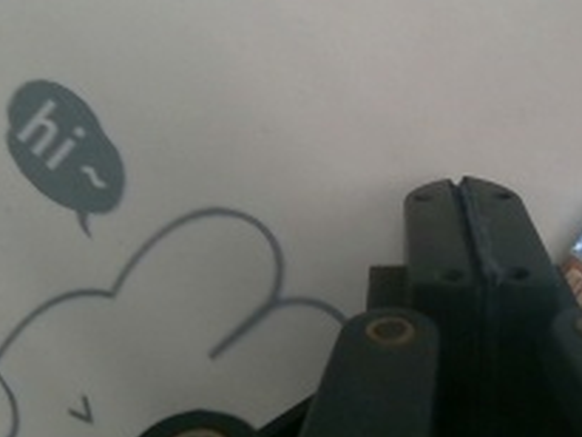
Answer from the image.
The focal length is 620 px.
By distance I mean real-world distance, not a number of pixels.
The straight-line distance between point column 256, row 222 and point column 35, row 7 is 66 mm.
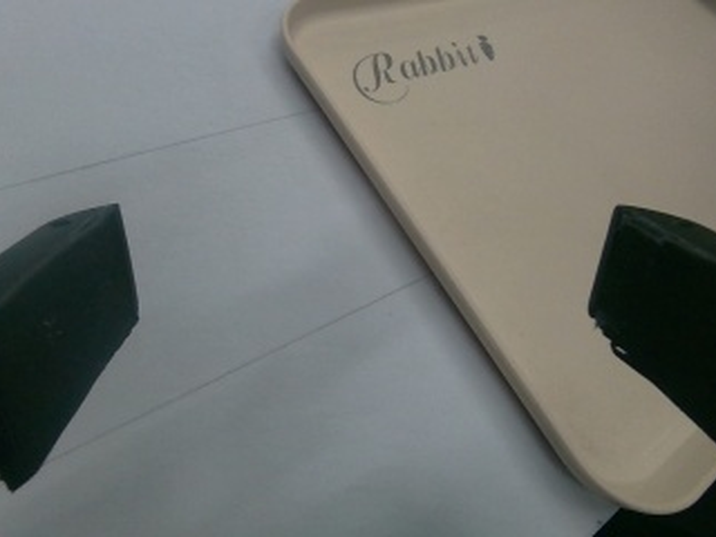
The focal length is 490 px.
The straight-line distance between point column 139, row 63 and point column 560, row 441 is 217 mm.
